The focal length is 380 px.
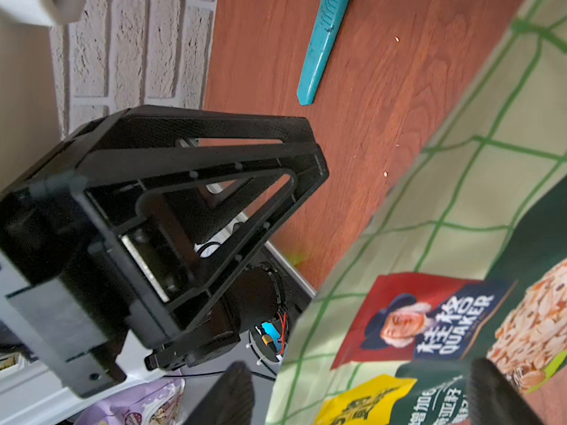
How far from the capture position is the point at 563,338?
0.141m

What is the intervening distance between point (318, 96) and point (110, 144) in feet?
0.870

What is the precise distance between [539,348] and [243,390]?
0.125 m

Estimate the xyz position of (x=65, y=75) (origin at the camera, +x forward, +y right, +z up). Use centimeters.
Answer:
(55.0, -27.6, 17.1)

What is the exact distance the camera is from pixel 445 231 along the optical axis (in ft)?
0.291

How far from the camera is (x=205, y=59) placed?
0.633 m

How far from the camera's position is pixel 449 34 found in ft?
0.851

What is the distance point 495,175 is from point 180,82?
0.618 m

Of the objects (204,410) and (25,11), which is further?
(25,11)

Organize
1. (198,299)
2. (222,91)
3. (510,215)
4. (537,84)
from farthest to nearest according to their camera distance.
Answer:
(222,91) → (198,299) → (510,215) → (537,84)

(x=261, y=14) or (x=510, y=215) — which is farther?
(x=261, y=14)

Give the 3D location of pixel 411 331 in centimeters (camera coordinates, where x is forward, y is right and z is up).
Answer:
(11.4, 4.0, -3.4)

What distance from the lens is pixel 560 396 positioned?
240 mm

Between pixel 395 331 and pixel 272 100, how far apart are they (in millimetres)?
383

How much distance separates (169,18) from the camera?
0.571m

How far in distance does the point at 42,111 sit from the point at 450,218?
147 millimetres

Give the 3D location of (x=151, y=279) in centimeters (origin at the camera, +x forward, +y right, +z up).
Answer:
(14.0, -4.1, -1.9)

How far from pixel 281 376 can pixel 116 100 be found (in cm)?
57.6

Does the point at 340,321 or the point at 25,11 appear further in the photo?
the point at 25,11

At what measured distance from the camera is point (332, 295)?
9.3cm

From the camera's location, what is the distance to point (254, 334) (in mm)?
530

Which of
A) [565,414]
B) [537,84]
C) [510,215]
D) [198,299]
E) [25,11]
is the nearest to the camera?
[537,84]

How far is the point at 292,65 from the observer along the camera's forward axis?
417 mm
